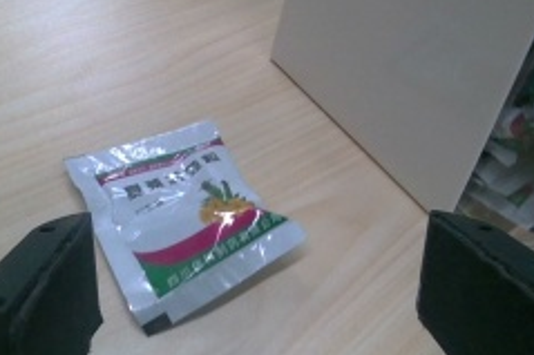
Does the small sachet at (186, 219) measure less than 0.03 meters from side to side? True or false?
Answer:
False
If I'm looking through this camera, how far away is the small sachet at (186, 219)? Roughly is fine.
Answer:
It's about 19 centimeters away.
